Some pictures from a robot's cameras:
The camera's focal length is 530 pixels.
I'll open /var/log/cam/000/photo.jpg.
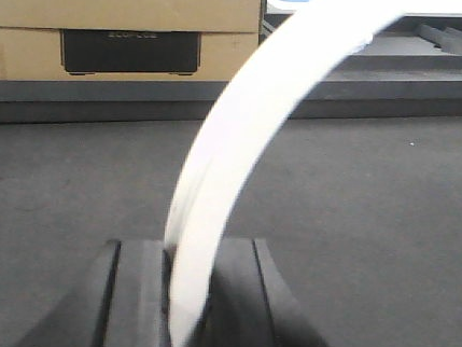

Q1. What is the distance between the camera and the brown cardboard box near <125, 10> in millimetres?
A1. 852 mm

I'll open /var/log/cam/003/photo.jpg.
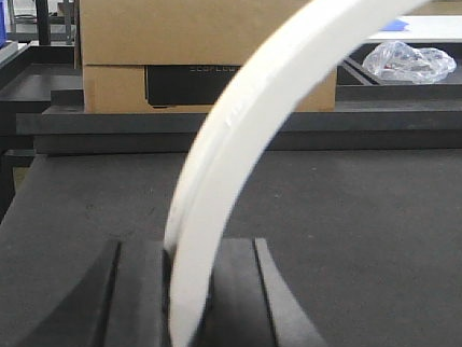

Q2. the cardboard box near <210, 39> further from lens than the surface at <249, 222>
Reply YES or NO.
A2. YES

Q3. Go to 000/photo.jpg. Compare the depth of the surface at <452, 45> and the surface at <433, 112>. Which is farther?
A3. The surface at <452, 45>

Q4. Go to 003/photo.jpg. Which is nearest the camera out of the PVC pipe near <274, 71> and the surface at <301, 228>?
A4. The PVC pipe near <274, 71>

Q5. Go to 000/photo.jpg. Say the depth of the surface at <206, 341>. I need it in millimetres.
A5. 84 mm

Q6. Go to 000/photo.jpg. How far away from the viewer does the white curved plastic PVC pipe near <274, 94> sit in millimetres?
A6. 89 mm

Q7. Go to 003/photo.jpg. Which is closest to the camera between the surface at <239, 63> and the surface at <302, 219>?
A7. The surface at <302, 219>

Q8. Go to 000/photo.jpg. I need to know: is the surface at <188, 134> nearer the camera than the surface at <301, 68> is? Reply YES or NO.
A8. NO

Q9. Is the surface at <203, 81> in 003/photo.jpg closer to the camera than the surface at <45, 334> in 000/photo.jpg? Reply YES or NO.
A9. NO

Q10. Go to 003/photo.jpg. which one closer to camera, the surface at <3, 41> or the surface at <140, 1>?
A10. The surface at <140, 1>

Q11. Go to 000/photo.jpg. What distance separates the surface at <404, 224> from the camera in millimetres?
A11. 735 mm

